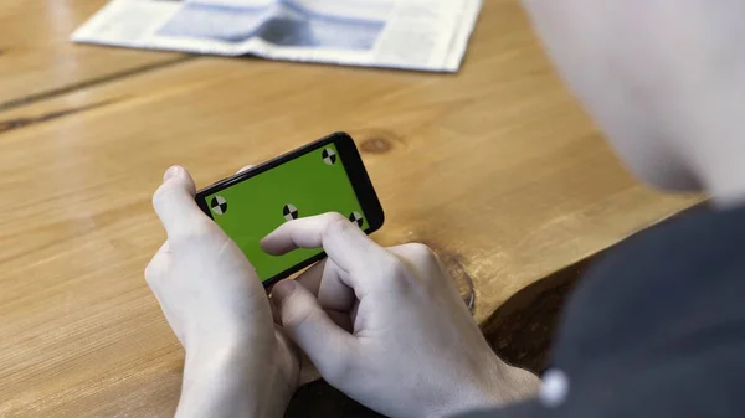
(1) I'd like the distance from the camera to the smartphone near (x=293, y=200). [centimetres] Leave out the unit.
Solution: 91.3
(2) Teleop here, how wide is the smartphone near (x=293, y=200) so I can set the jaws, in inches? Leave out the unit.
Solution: 3.2
